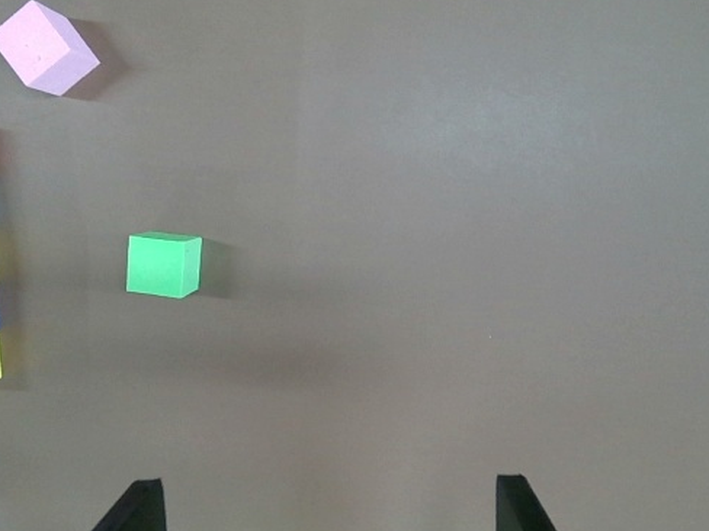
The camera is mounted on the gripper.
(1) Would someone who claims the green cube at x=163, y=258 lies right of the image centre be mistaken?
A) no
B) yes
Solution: B
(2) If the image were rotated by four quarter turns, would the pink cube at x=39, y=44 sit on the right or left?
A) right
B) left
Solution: B
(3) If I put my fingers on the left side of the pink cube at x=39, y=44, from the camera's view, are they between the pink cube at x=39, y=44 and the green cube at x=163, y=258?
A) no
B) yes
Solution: A
